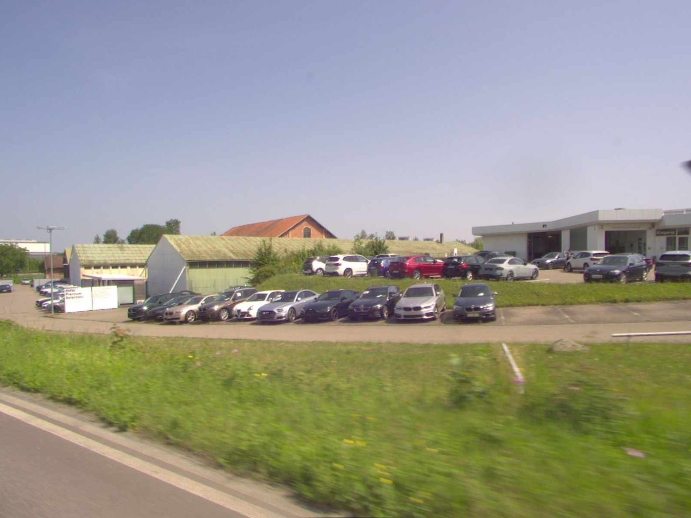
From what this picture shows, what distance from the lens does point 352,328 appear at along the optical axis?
18.5 meters

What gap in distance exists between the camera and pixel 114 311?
1455 inches

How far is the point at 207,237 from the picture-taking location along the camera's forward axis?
54623 millimetres

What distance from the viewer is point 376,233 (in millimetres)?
47287

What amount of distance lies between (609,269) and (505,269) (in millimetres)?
5102

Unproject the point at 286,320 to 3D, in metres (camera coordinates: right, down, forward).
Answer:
(-3.14, 3.17, 22.68)

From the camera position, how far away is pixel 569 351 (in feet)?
33.7

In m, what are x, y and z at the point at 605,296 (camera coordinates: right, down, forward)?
(12.47, 1.71, 20.25)

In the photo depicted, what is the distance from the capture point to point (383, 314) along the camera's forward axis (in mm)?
20098

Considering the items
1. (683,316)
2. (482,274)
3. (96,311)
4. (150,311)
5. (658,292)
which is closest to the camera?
(683,316)

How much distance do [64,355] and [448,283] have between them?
838 inches

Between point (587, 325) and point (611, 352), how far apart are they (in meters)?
5.94

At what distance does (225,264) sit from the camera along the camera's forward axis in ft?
157

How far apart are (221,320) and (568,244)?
43.6 meters

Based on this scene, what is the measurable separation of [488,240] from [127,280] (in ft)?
161

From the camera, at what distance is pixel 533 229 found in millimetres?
57157

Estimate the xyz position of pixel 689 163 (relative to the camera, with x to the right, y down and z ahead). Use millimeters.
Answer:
(2857, -766, 3528)

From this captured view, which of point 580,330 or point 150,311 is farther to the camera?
point 150,311

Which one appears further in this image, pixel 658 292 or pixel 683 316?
pixel 658 292

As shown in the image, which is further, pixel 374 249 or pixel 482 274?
pixel 374 249

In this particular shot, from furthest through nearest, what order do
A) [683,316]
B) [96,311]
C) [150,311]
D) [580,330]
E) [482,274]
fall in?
[96,311] → [150,311] → [482,274] → [683,316] → [580,330]

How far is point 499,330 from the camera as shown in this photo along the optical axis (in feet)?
51.0

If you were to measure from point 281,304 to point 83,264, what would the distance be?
64.5 m
